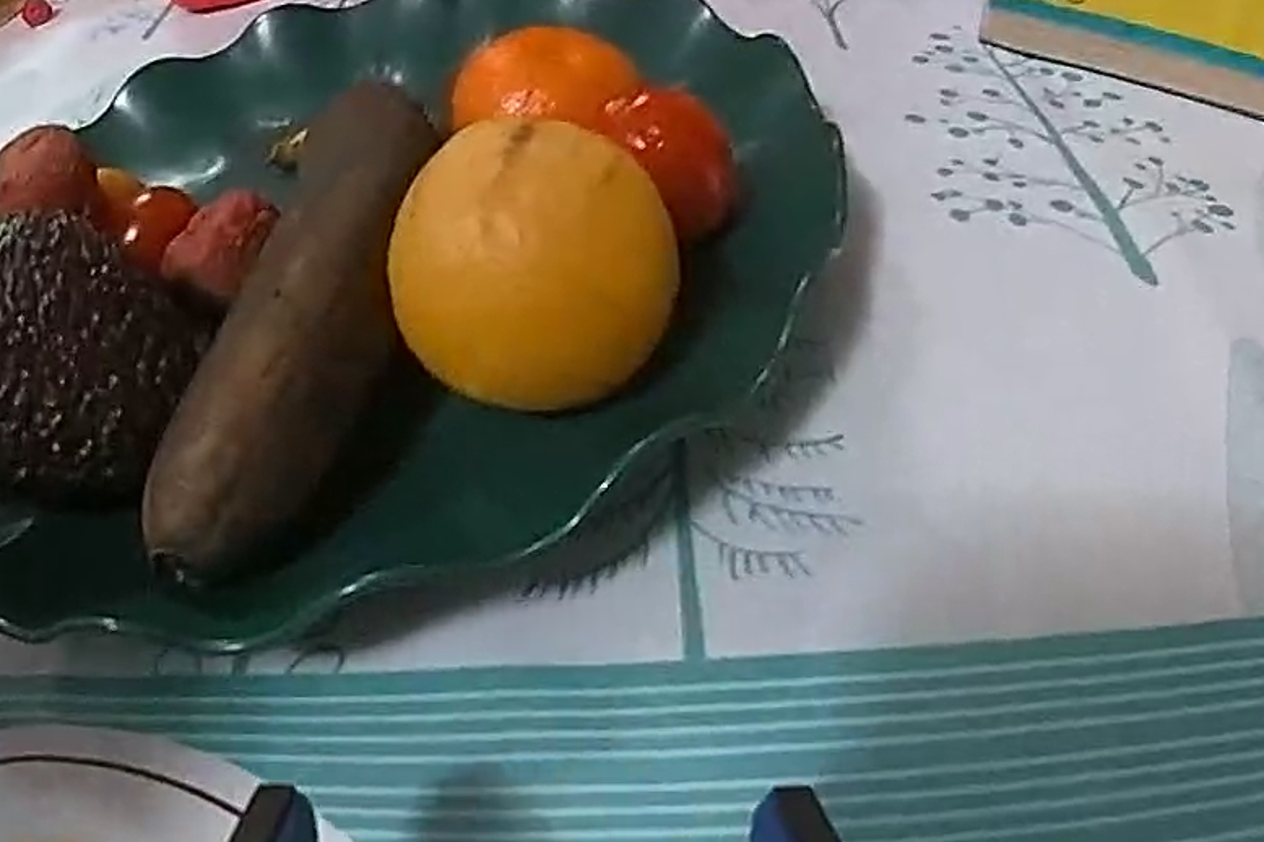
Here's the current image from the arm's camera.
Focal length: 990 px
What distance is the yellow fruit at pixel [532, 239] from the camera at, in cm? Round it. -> Looks like 15 centimetres.
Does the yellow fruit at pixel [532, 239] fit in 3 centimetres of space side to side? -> no
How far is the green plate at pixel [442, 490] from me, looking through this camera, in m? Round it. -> I'd say 0.18 metres.
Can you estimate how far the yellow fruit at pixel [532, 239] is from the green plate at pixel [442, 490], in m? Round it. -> Estimated: 0.05 metres.
